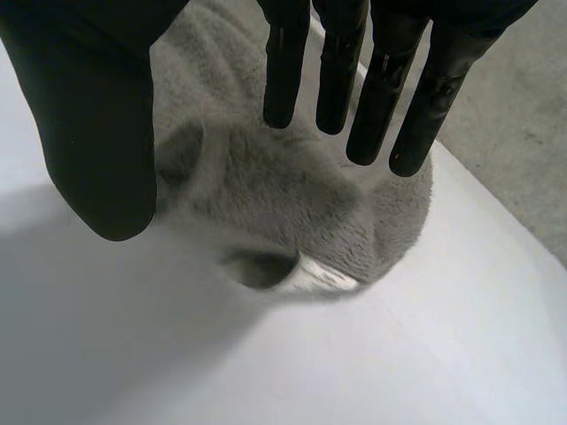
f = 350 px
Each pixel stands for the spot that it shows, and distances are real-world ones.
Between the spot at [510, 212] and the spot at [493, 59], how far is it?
approx. 26.9cm
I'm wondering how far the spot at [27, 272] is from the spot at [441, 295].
approx. 23.5cm
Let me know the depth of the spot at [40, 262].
approx. 10.9cm
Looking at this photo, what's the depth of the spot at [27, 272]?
approx. 10.5cm
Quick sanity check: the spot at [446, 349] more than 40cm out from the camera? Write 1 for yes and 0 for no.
0
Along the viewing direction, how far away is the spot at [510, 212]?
approx. 63.3cm
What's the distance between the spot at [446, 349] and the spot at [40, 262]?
approx. 20.8cm
